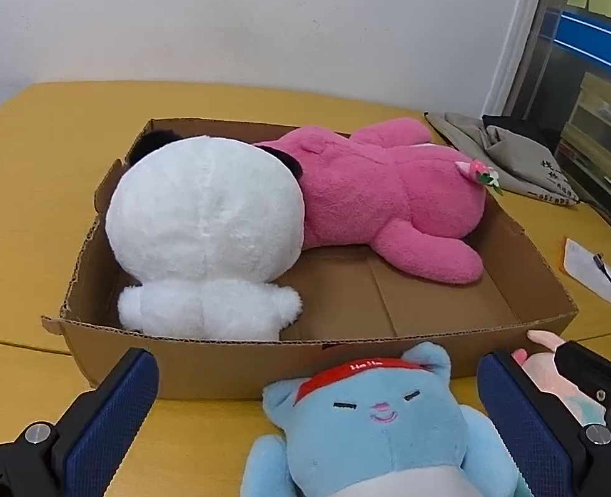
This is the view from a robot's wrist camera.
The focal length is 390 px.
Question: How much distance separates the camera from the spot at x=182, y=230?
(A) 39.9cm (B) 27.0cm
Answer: B

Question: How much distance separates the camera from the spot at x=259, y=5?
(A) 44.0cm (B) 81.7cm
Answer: B

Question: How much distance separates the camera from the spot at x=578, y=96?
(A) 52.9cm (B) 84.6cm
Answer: B

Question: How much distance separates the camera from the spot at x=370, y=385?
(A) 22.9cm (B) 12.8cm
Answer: A

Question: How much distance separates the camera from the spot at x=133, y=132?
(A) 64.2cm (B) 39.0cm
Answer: A

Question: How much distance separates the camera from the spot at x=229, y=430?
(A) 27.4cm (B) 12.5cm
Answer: A

